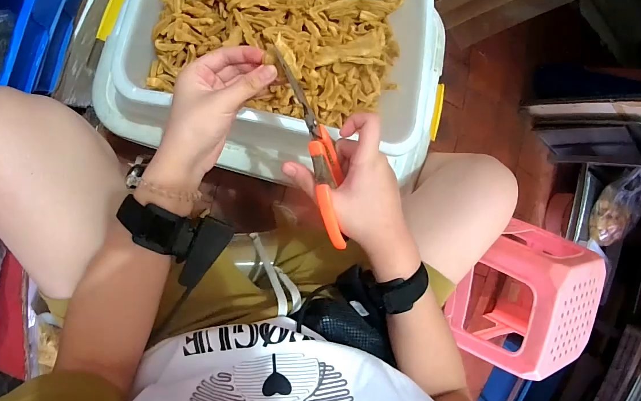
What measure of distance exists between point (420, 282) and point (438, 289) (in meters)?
0.12

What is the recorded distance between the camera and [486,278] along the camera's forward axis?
110.6 cm

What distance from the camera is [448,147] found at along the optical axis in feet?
3.29

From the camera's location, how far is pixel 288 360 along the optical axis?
0.28 metres

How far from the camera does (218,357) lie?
0.918 ft

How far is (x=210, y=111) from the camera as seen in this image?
0.26 m

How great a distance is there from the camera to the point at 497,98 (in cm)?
104.3

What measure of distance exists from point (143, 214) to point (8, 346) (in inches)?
20.67

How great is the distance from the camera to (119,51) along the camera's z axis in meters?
0.32

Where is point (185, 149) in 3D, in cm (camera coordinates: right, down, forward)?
(-10.4, -4.0, 25.8)

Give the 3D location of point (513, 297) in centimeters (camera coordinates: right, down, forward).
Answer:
(69.4, 32.4, 107.6)

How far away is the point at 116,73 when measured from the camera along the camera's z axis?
1.062 ft

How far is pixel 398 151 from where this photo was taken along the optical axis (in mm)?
438

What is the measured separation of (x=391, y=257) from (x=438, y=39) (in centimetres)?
46.4

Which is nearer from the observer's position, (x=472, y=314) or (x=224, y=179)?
(x=224, y=179)

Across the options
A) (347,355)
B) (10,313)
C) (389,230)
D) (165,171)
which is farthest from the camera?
(10,313)

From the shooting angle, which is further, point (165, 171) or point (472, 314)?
point (472, 314)

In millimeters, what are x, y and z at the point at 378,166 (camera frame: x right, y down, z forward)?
(54, -31, 321)

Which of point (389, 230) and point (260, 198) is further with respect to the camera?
point (260, 198)

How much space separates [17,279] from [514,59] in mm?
1495

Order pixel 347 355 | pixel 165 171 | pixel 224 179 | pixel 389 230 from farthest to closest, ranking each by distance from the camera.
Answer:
pixel 224 179
pixel 389 230
pixel 347 355
pixel 165 171

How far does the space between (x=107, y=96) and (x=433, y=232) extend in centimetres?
48.5

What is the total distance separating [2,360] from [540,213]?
167.1 cm
